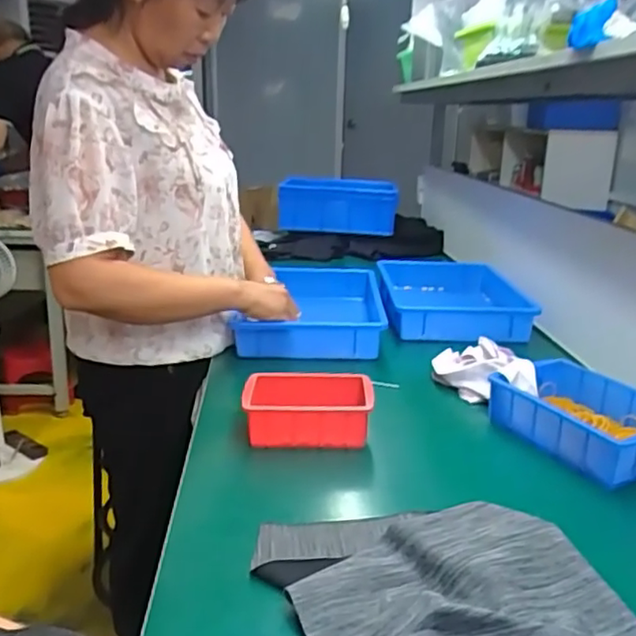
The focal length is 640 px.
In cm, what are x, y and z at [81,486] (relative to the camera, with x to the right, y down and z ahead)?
(-70.0, 49.9, 188.4)

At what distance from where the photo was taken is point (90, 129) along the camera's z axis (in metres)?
0.817

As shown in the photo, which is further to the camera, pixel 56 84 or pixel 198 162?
pixel 198 162

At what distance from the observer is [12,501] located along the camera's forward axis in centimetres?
187.5

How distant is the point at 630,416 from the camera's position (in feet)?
2.465

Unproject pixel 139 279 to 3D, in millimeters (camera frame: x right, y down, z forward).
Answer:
(-239, -51, 850)

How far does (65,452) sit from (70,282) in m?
1.544

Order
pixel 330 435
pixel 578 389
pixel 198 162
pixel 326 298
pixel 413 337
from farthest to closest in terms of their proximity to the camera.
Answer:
pixel 326 298, pixel 413 337, pixel 198 162, pixel 578 389, pixel 330 435

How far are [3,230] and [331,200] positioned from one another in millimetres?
1244

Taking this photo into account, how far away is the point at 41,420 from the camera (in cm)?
242.4

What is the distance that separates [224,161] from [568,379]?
623 millimetres

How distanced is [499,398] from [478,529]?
0.867 feet

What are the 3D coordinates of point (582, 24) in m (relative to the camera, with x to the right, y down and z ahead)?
(0.290, -0.322, 0.696)

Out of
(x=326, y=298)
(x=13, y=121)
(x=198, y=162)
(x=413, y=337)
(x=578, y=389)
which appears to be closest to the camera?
(x=578, y=389)

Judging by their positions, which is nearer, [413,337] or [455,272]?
[413,337]

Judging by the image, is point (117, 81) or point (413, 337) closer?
point (117, 81)

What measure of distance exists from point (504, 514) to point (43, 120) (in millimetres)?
725

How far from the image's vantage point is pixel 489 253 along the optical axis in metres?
1.666

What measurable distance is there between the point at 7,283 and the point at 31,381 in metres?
0.586

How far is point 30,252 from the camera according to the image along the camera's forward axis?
217.8cm

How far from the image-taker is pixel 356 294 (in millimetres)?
1270

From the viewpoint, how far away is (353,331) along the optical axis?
0.963m

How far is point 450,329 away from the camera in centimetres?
106.2
